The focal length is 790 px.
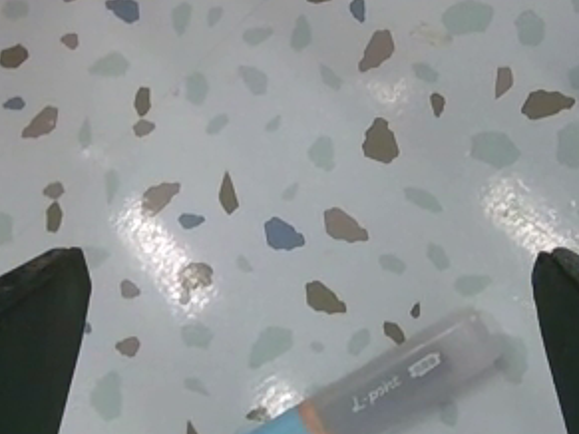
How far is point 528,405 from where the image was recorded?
299mm

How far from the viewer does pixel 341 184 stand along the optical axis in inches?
12.99

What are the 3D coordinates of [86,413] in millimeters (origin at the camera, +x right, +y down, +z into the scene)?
(-87, 84, 344)

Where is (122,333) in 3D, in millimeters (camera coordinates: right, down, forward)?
(-72, 50, 346)

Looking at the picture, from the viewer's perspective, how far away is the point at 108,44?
0.369 metres

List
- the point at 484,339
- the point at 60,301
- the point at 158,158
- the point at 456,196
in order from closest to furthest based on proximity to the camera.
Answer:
the point at 60,301, the point at 484,339, the point at 456,196, the point at 158,158

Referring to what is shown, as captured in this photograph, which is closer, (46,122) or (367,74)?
(367,74)

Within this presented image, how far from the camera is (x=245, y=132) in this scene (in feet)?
1.129

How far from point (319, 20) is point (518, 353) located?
163 millimetres

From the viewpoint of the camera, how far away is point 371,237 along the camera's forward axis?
1.060 feet

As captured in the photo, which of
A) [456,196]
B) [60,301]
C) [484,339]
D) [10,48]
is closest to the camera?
[60,301]

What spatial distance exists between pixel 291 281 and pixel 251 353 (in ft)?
0.111

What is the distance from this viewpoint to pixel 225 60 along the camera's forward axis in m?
0.352

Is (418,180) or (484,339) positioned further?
(418,180)

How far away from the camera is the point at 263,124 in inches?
13.49

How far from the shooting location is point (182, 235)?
13.57 inches

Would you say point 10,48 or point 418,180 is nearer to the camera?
point 418,180

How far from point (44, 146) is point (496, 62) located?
0.686 ft

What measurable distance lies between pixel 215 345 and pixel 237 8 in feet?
0.493

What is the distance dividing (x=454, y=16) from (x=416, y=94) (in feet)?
0.123

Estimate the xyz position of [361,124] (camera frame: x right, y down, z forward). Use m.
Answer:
(0.030, -0.040, 0.331)

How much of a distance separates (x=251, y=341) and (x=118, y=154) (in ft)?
0.346

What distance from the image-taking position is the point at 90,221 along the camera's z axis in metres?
0.357
